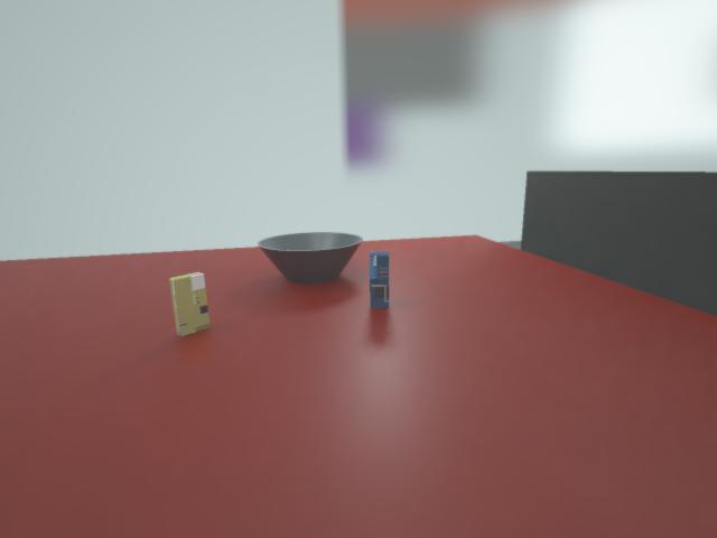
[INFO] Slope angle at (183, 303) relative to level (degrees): 89
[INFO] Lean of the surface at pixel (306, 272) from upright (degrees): 35
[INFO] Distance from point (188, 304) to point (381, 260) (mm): 199
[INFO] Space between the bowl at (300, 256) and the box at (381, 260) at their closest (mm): 73
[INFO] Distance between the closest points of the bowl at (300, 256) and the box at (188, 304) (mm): 128
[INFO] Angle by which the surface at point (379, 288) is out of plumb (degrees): 0
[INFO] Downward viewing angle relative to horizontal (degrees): 14
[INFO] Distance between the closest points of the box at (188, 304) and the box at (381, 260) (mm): 169
